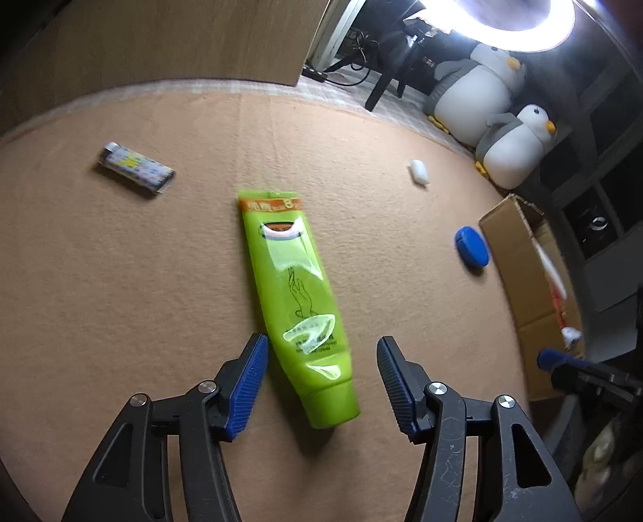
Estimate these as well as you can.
I need to know if point x=166, y=142 is closer than 100 mm to the camera. no
Work out how much farther point x=308, y=176 lies from the camera than point x=282, y=414 does. Measure in mm. No need to be exact. 79
Please determine whether point x=286, y=274 is closer to the camera than point x=388, y=354. no
Tell me the distance from the camera to point x=174, y=231. Measure in mm. No need to be exact. 137
